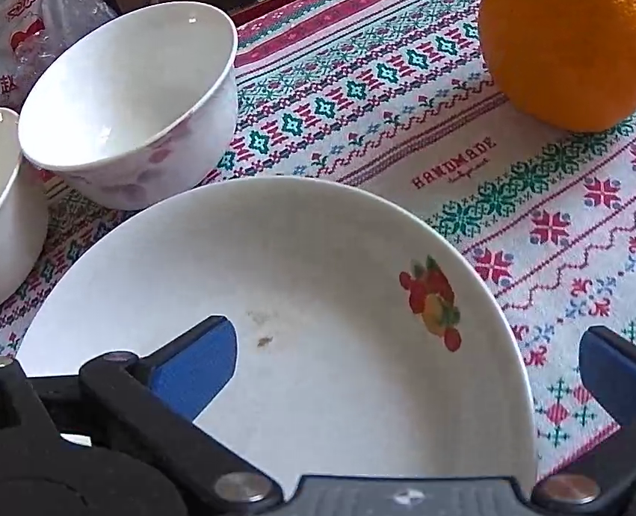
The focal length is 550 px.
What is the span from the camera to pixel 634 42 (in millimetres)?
165

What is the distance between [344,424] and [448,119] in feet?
0.47

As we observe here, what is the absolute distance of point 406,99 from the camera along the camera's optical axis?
0.828ft

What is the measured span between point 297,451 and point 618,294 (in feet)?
0.41

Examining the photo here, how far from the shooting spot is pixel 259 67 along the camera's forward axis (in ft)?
0.96

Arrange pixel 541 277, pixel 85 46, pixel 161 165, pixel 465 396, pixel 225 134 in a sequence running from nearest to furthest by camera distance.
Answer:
1. pixel 465 396
2. pixel 541 277
3. pixel 161 165
4. pixel 225 134
5. pixel 85 46

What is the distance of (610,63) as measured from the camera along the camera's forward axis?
0.17 meters

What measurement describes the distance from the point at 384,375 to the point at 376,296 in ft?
0.09

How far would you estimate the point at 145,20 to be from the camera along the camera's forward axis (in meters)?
0.26

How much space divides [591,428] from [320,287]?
10.4 cm

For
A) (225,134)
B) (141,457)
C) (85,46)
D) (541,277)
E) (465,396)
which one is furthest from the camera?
(85,46)

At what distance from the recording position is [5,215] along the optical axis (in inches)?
8.39

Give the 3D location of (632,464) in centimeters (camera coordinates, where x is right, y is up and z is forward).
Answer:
(3.8, -2.7, 5.8)

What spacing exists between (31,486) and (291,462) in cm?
13.0

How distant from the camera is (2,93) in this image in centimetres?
111.4

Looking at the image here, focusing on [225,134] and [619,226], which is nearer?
[619,226]

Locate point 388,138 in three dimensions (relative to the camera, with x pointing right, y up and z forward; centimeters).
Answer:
(3.1, 5.3, 24.2)

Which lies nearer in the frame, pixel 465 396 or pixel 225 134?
pixel 465 396

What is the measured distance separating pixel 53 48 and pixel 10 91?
0.19 metres

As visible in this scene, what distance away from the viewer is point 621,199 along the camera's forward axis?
0.20 metres

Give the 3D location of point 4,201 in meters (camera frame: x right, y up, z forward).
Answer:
(-0.134, 0.020, 0.209)

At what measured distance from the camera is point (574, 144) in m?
0.22

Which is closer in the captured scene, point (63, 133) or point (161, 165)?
point (161, 165)
